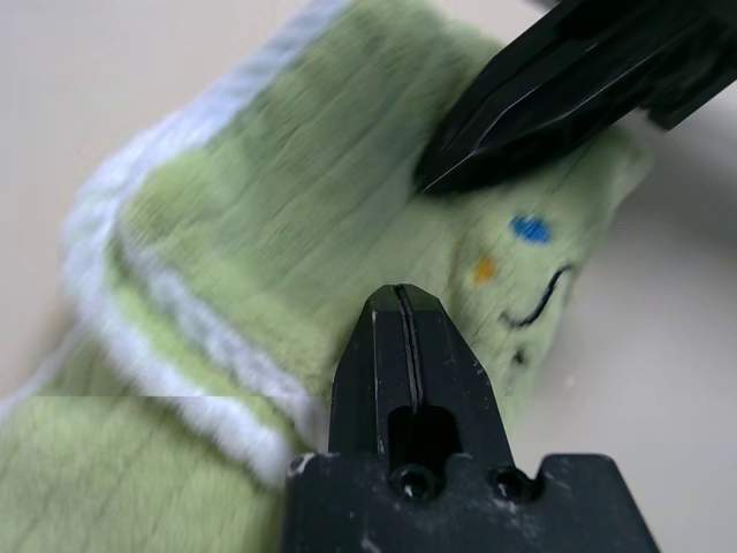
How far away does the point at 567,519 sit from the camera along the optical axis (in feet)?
0.183

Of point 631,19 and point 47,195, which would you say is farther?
point 47,195

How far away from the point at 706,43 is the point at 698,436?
10.4 centimetres

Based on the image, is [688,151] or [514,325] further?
[688,151]

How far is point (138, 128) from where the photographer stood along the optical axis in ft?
0.540

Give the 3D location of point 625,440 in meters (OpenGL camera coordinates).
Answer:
(0.073, -0.045, -0.127)

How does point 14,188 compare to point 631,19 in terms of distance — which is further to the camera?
point 14,188

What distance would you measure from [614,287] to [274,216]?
0.364ft

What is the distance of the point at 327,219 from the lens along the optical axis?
0.475 ft

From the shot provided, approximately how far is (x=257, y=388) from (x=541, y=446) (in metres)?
0.079

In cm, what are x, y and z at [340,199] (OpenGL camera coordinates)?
(-0.9, 2.5, -14.5)

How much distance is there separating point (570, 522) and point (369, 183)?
0.368ft

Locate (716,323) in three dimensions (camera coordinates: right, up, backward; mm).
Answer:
(111, -14, -143)

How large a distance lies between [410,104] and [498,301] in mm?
71

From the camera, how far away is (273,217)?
0.142 meters

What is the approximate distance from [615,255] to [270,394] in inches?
4.70

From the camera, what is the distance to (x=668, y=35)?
0.338 ft

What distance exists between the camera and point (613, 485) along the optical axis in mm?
61

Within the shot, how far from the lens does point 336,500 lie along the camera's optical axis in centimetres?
5.8

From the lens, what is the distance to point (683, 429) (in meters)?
0.129

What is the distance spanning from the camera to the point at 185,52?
0.181m
